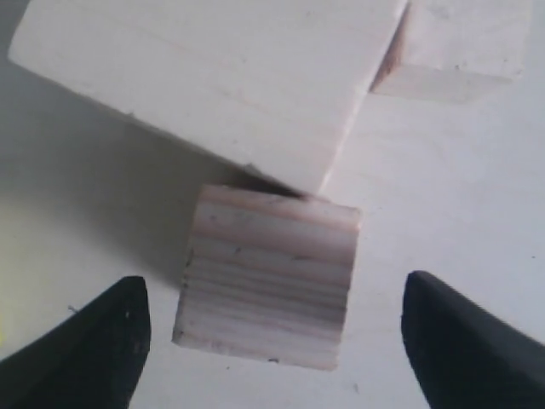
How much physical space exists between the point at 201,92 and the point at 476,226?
0.134m

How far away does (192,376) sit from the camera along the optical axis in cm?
17.8

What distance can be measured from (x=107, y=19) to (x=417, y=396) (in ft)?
0.582

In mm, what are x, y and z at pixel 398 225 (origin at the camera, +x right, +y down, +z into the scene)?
(54, 16, 178)

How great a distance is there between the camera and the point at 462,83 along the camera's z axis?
150 mm

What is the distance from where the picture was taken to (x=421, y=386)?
0.109 m

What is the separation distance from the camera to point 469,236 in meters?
0.177

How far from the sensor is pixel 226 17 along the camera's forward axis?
0.098m

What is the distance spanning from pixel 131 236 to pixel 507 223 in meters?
0.158

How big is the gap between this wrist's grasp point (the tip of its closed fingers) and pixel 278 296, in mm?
6

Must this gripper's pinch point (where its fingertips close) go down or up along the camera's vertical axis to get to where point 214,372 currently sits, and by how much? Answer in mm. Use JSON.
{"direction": "down", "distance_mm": 44}

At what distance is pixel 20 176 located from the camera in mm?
182

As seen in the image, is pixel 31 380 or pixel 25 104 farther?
pixel 25 104

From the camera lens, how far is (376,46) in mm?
97

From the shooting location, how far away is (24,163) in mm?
182

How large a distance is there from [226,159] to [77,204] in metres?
0.109

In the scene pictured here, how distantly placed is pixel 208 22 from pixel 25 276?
0.144 m

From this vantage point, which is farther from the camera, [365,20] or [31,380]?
[365,20]

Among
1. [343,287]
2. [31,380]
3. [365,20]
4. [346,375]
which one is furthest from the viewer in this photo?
[346,375]

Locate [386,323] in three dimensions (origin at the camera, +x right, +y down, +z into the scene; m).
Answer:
(0.048, 0.056, 0.177)

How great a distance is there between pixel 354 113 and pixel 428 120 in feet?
0.308

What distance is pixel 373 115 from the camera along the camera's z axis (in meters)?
0.179

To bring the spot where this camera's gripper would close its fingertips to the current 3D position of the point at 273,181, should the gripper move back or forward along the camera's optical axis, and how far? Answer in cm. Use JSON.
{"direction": "back", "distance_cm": 1.7}

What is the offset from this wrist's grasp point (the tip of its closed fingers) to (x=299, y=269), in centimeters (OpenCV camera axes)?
(0.7, -0.9, 0.6)

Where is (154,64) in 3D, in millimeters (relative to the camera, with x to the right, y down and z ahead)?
(-27, -29, 99)

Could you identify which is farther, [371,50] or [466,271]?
[466,271]

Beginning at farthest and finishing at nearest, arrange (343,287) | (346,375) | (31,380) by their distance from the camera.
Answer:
(346,375)
(343,287)
(31,380)
